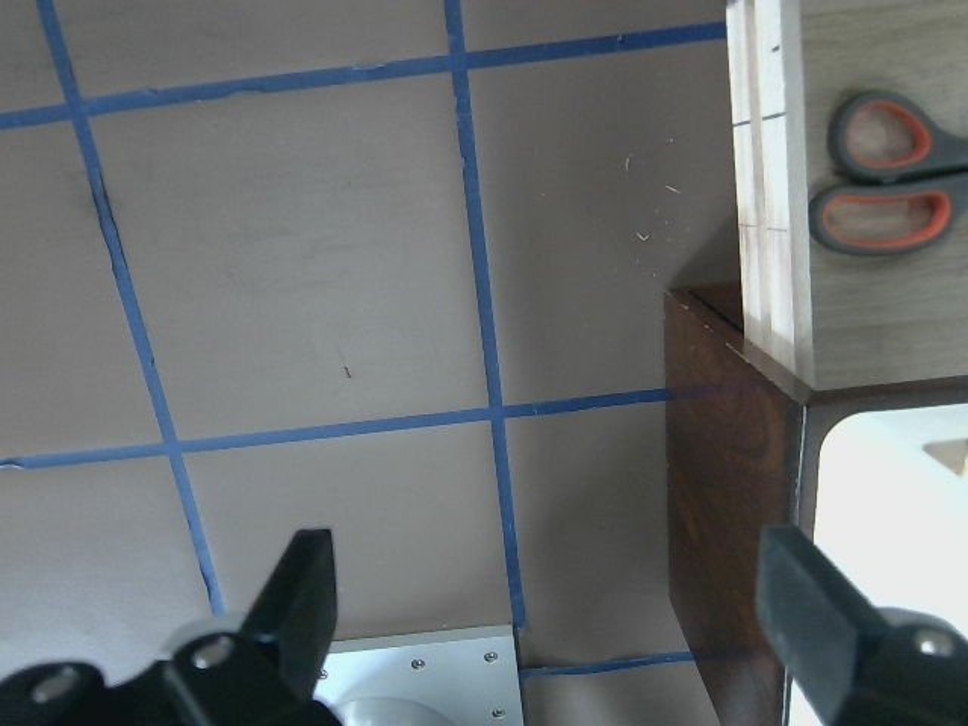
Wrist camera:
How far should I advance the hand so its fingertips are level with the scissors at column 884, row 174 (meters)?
0.199 meters more.
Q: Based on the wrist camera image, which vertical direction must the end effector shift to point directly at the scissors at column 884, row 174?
Direction: up.
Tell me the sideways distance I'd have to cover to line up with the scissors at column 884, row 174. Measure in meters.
From here, 0.167 meters to the right.
